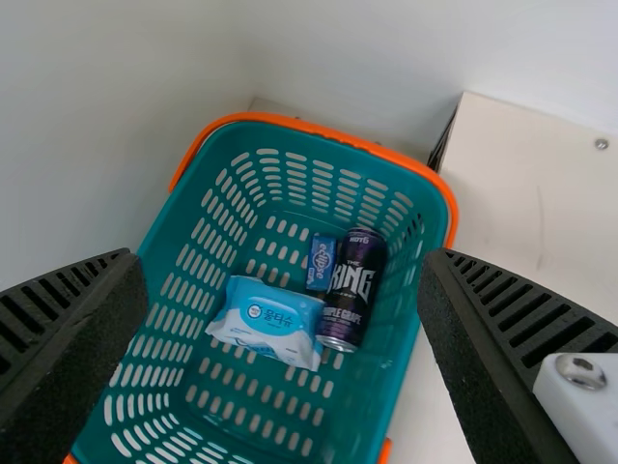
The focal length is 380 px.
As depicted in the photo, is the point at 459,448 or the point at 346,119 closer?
the point at 459,448

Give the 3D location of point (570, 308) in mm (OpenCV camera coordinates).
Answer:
(56, 18, 81)

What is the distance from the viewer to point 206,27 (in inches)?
17.41

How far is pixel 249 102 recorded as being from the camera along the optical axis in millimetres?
606

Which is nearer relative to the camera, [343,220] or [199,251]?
[199,251]

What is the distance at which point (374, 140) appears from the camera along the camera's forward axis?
0.620 meters

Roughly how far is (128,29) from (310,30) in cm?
21.5

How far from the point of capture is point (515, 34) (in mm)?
377

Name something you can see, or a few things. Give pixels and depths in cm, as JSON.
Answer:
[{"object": "wipes pack", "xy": [268, 322], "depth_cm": 47.0}, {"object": "small blue packet", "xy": [321, 262], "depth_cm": 51.6}, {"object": "basket", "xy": [386, 388], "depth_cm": 30.6}, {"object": "purple can", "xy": [354, 288], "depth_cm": 46.6}]

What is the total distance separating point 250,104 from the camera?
61.2cm

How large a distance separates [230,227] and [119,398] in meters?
0.222

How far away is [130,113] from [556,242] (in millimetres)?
469

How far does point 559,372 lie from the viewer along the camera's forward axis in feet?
0.202

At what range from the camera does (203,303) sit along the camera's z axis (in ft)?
1.556

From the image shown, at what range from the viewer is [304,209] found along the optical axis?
0.553 metres

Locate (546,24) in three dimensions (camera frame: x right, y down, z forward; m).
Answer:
(0.228, -0.193, 0.358)

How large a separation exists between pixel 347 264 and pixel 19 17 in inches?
15.25
